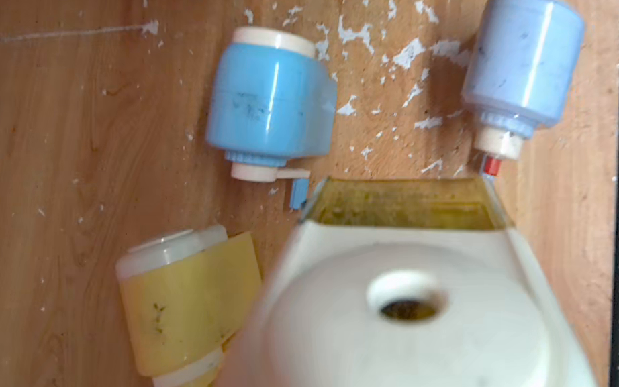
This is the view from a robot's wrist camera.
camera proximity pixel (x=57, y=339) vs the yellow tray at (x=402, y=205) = the yellow tray at (x=402, y=205)
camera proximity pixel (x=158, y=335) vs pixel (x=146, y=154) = pixel (x=158, y=335)
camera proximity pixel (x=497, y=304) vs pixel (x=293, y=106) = pixel (x=497, y=304)
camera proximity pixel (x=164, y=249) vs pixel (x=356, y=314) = pixel (x=356, y=314)
